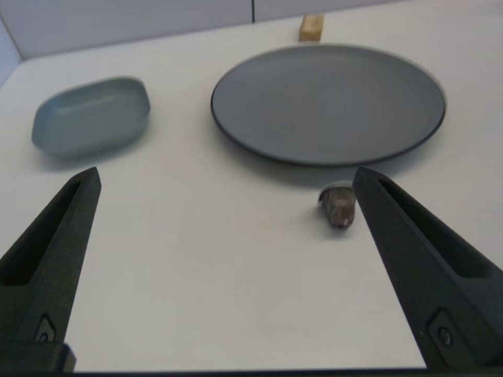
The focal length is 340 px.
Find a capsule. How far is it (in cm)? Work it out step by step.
Pixel: (337, 205)
Opposite edges: (332, 182), (344, 228)
Apparent span = √((344 − 332)² + (228 − 182)²) = 48 px
Real span ≈ 3.5 cm
Depth = focal length × real span ÷ apparent span = 340 × 3.5 ÷ 48 = 24.8 cm
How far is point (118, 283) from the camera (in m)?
0.250
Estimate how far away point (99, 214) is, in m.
0.301
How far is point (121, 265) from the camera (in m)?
0.260
